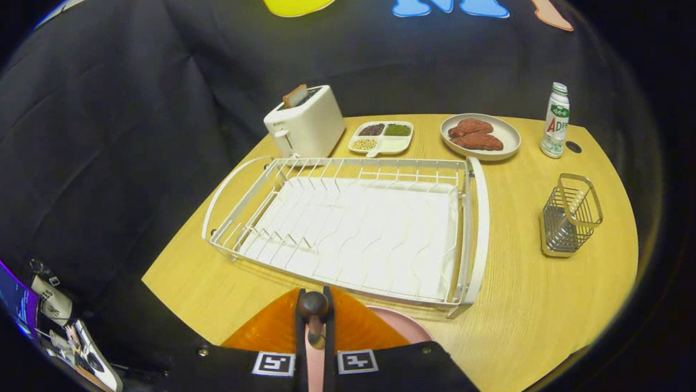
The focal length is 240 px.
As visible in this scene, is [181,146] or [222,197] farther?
[181,146]

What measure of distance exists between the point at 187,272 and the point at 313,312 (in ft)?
1.415

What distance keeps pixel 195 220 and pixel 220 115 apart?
58.1cm

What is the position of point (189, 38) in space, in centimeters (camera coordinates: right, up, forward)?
(-59.8, 73.5, 56.5)

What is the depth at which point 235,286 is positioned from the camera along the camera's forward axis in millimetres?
337

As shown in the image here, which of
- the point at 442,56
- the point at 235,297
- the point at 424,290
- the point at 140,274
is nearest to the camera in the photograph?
the point at 424,290

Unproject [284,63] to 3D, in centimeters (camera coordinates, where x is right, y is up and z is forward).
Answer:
(-19.4, 51.0, 65.3)

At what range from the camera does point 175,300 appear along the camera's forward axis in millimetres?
324

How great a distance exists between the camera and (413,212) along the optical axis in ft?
1.251

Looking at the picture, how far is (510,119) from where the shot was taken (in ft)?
1.812

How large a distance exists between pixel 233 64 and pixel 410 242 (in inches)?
34.91

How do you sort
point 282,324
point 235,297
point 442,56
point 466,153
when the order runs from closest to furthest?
point 282,324 < point 235,297 < point 466,153 < point 442,56

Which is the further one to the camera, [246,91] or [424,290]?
[246,91]

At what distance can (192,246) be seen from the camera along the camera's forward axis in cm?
43.8

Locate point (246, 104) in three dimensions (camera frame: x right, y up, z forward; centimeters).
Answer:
(-39.6, 42.9, 82.1)

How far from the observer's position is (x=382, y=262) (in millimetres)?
325

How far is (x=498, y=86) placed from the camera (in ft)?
1.710

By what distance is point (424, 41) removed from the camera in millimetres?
501

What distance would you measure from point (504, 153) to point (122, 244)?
1.177 m

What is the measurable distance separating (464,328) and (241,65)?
101.7cm

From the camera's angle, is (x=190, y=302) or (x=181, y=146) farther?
(x=181, y=146)

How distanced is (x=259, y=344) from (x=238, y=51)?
0.934m

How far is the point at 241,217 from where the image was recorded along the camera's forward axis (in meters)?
0.460
